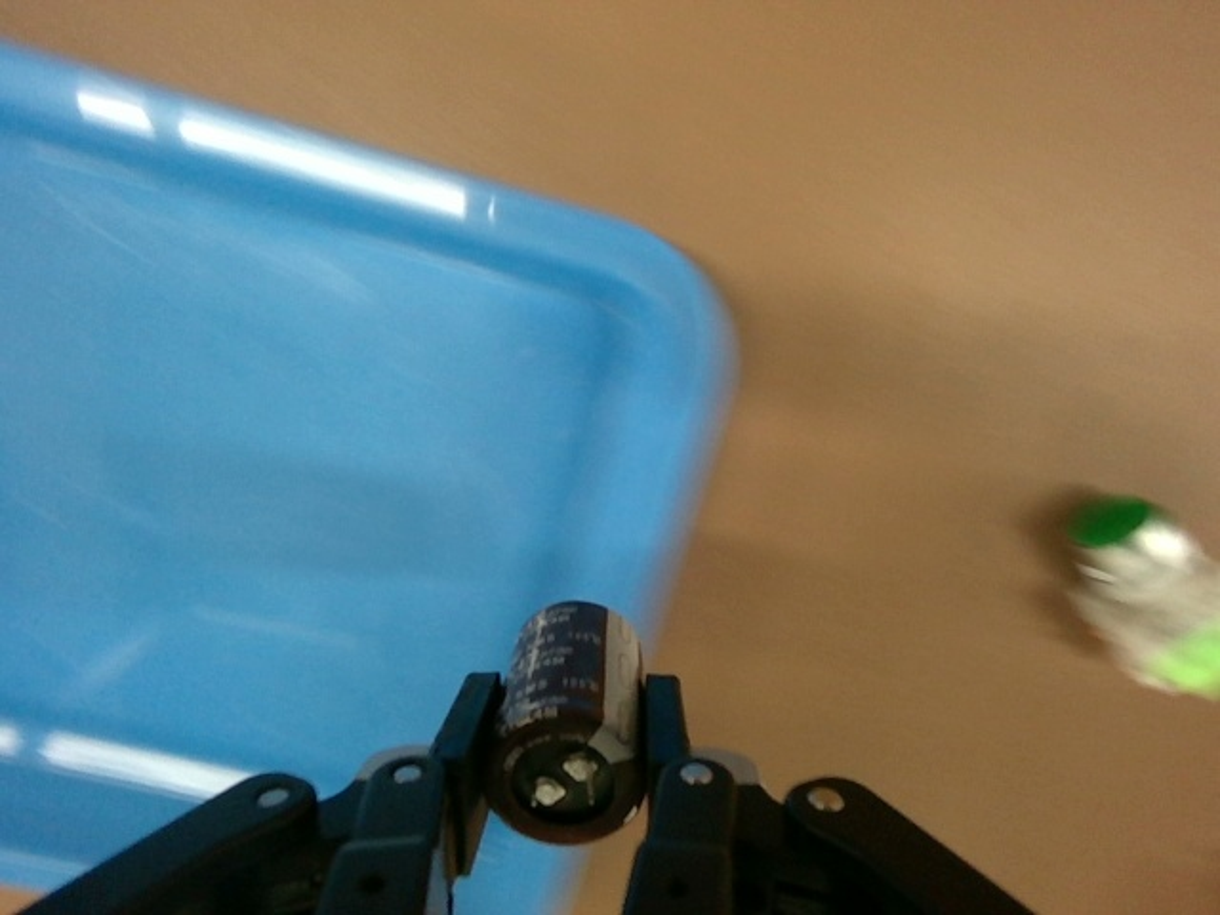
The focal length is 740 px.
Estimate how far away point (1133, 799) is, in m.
0.284
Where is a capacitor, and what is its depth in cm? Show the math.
Location: (574, 683)
Endpoints: (564, 603), (564, 843)
Apparent size = 843 - 603 = 240 px
Actual size ~ 5.0 cm
Depth = focal length * actual size / apparent size = 740 * 5.0 / 240 = 15.4 cm
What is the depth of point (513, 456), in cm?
24.1
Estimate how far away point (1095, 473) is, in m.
0.246
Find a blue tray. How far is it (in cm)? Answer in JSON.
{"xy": [288, 479], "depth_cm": 24.2}
